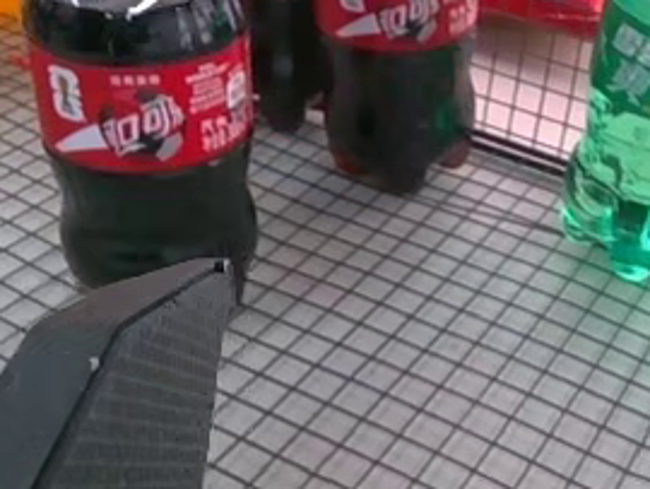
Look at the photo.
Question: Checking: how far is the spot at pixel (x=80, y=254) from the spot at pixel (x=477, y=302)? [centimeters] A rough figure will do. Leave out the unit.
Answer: 14

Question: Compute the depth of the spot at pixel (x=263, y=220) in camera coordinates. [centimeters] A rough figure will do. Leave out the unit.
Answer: 38

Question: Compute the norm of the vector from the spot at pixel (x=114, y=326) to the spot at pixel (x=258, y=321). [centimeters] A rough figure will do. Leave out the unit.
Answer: 26

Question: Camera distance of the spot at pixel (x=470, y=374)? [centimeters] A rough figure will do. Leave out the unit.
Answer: 31

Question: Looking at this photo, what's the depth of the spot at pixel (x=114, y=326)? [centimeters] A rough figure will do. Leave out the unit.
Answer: 8

